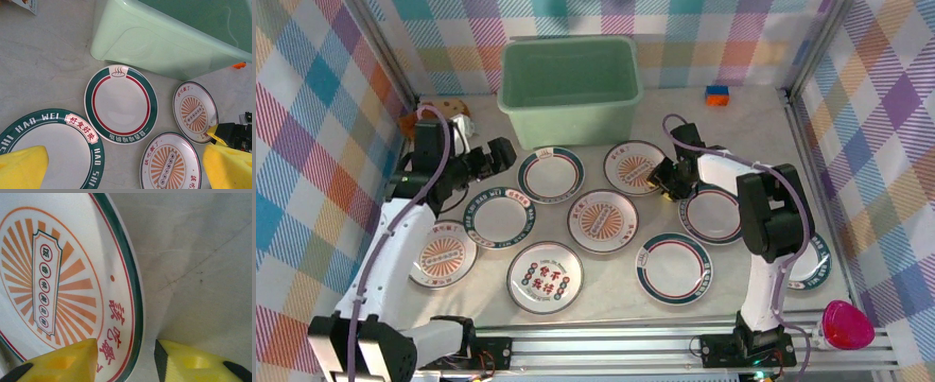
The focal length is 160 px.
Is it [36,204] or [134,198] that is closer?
[134,198]

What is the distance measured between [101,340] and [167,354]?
0.048m

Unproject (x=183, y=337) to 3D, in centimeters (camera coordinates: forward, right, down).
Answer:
(8.0, 3.1, 2.6)

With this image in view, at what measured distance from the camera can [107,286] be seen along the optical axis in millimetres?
84

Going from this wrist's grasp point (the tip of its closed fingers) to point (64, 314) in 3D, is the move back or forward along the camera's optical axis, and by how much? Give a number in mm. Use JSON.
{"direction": "forward", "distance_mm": 21}

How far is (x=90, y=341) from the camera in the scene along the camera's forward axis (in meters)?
0.085

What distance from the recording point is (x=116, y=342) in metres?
0.095

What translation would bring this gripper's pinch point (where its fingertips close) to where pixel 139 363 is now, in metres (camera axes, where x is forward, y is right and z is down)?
(0.009, 0.009, 0.015)

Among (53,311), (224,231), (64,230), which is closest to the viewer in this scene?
(224,231)

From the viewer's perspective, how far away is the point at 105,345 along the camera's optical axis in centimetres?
10.2

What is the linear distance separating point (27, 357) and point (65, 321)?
8.0 cm

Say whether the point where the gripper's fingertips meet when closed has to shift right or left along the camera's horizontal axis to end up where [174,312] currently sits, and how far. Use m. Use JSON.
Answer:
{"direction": "right", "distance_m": 0.024}

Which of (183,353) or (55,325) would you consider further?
(55,325)

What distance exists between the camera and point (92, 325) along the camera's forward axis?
0.103 m

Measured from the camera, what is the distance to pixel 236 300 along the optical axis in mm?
63

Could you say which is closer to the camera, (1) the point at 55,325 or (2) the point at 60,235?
(2) the point at 60,235

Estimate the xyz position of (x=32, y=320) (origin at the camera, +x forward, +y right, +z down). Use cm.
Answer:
(14.0, -8.3, 2.9)

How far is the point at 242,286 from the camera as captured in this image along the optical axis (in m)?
0.060

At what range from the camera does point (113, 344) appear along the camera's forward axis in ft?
0.317

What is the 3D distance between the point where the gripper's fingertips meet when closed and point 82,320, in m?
0.036

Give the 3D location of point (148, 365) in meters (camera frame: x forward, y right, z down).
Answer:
(0.099, 0.015, 0.050)

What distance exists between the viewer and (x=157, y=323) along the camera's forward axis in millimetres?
84

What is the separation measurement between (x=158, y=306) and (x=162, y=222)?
4.0 cm

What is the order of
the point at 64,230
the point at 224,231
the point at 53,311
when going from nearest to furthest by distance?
the point at 224,231 → the point at 64,230 → the point at 53,311

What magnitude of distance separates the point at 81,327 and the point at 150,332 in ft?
0.163

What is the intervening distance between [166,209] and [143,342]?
0.072 meters
